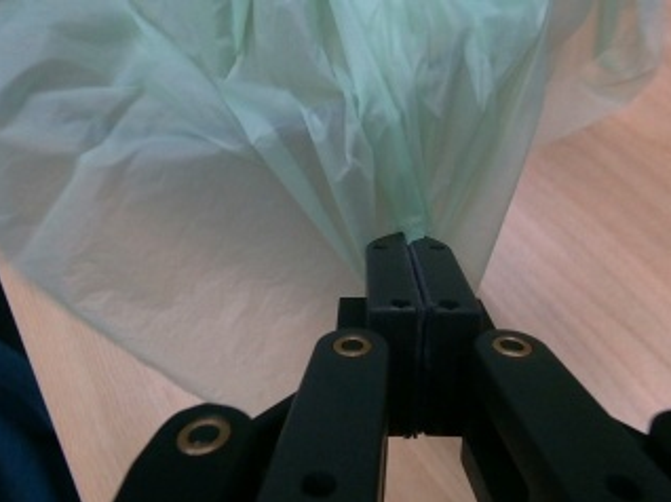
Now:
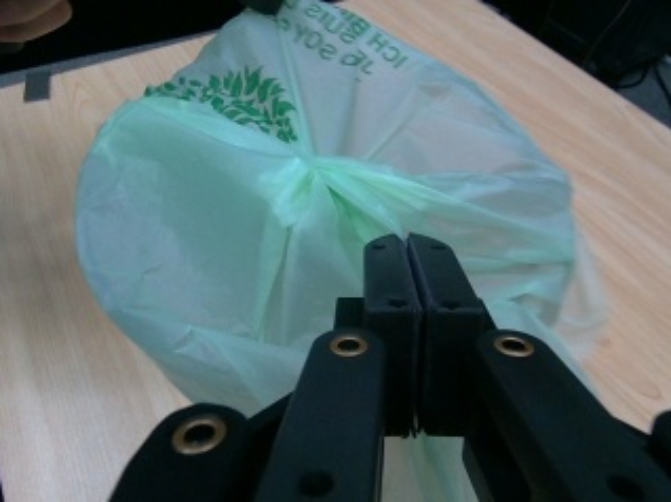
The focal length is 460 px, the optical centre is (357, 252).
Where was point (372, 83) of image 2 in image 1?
out of view
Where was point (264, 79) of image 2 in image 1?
out of view
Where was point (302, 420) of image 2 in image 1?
on the gripper
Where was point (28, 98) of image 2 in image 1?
out of view
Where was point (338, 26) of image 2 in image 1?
out of view
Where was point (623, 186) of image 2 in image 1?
out of view
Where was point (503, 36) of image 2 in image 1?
out of view
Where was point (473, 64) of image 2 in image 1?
out of view
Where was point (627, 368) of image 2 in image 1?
out of view
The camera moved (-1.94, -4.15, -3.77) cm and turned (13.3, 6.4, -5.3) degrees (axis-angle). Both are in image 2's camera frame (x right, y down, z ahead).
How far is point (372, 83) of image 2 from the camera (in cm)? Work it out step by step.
Match in image 1: out of view, so can't triangulate
Depth ~ 19.1 cm
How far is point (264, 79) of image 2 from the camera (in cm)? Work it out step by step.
Match in image 1: out of view, so can't triangulate
Depth ~ 18.4 cm
